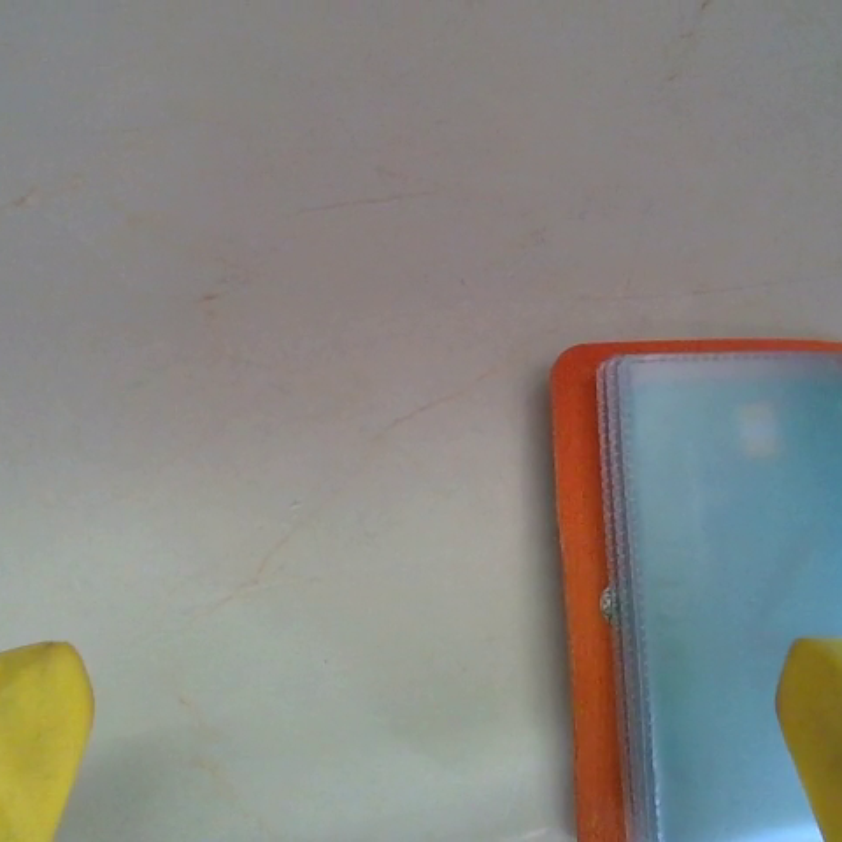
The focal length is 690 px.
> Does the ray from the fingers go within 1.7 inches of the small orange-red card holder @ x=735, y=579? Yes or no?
No
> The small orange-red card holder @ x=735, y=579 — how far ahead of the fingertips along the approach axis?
1.5 inches
